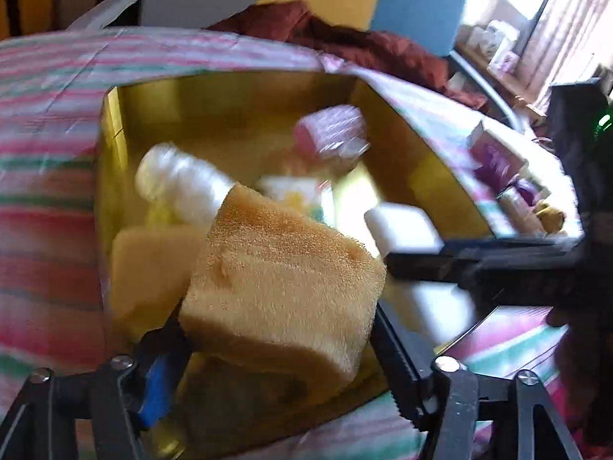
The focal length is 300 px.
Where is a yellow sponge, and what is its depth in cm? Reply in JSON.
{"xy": [283, 295], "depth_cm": 9.7}
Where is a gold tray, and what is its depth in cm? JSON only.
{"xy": [236, 120], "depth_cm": 28.8}
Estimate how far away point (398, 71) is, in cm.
54.7
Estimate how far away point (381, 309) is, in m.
0.103
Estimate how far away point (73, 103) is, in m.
0.264
